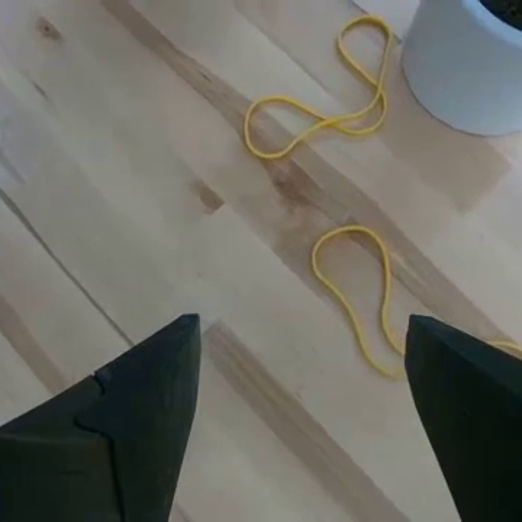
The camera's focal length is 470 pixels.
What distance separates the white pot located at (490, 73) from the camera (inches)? ~8.6 in
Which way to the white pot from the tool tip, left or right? right
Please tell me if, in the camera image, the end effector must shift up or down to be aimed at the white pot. up
